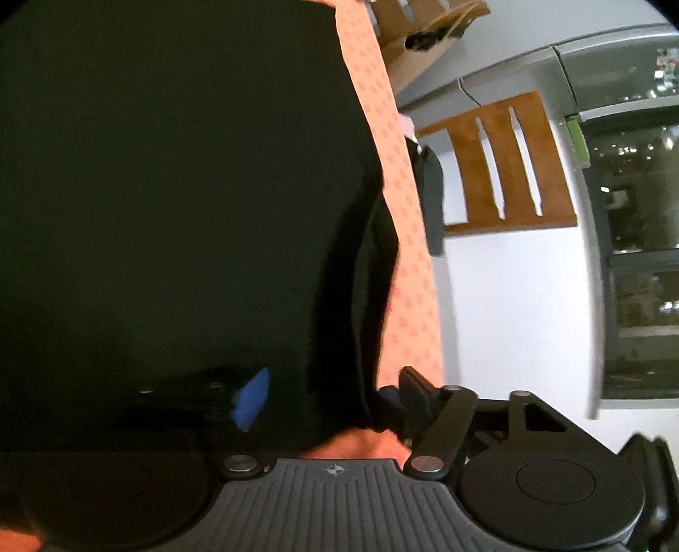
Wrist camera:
ok so the spot at (503, 73) and the spot at (347, 341), which one is further away from the camera in this shot
Answer: In this photo, of the spot at (503, 73) and the spot at (347, 341), the more distant one is the spot at (503, 73).
For this image, determine the depth of the spot at (163, 229). Measure in millimeters.
Answer: The spot at (163, 229) appears at a camera distance of 162 mm.
From where this photo was taken, how far away is the spot at (259, 163) in millimeters?
Answer: The estimated depth of the spot at (259, 163) from the camera is 205 mm.
What depth does the camera see the spot at (171, 443) at in millimeters?
Answer: The camera depth at the spot at (171, 443) is 64 mm.
